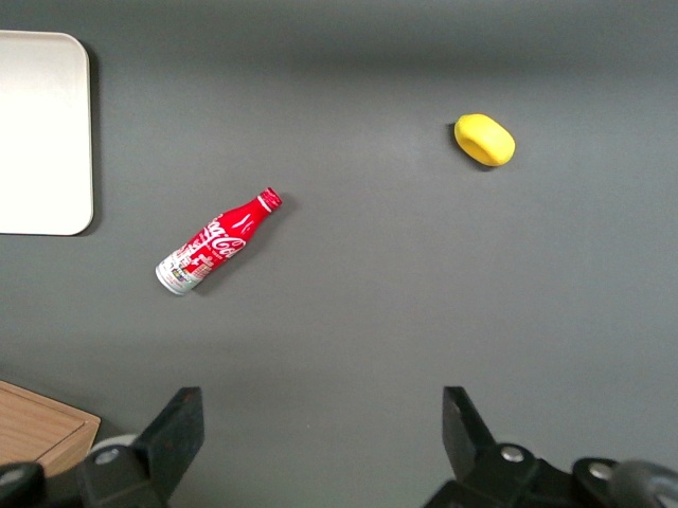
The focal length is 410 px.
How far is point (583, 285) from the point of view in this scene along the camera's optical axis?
0.58m

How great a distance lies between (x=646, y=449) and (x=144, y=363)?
751 millimetres

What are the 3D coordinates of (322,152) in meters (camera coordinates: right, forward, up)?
(-0.029, 0.565, 0.141)

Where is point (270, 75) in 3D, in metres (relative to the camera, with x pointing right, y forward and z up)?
(-0.100, 0.554, 0.244)

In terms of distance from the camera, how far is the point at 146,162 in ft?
1.84

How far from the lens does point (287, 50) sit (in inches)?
21.75

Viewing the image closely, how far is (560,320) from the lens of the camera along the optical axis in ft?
1.93

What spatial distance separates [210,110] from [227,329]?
0.31 metres

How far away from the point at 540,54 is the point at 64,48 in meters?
0.65

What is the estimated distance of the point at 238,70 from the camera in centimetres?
55.3

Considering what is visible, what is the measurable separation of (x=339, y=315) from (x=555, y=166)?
370mm

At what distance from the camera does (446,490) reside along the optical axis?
76 millimetres

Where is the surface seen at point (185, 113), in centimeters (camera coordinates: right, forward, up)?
(-21.6, 55.6, 19.3)

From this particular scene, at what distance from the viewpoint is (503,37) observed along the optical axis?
21.83 inches

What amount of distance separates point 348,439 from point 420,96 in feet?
1.64

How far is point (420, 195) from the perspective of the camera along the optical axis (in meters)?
0.57

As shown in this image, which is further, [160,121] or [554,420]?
[554,420]

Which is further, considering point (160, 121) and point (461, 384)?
point (461, 384)

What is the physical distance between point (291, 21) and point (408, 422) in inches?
23.21

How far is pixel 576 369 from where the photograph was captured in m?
0.59

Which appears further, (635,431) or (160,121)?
(635,431)
